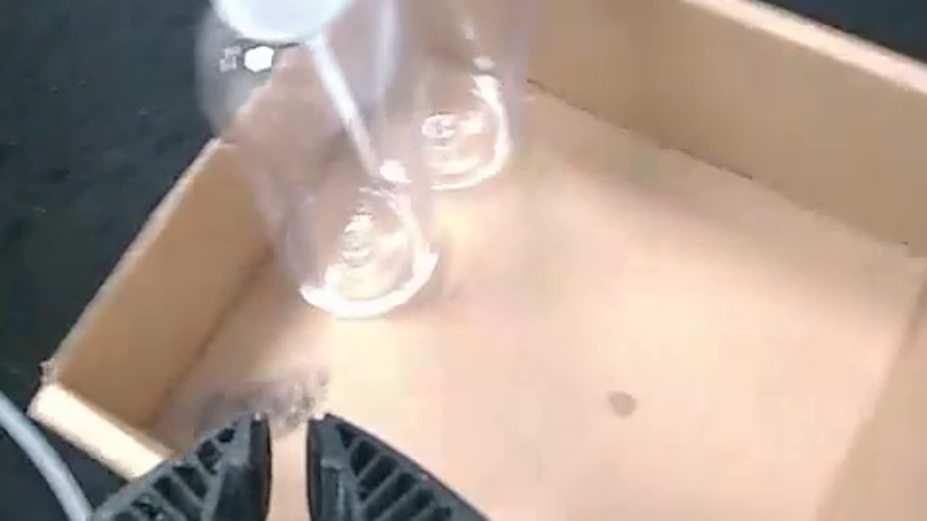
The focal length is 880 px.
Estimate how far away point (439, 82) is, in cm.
23.8
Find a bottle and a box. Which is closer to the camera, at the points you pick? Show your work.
Bottle: at (330, 142), depth ~ 16.3 cm
Box: at (683, 363), depth ~ 21.0 cm
Comparison: 16.3 < 21.0
Closer: bottle
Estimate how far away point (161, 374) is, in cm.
21.7
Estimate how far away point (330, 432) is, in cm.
12.7
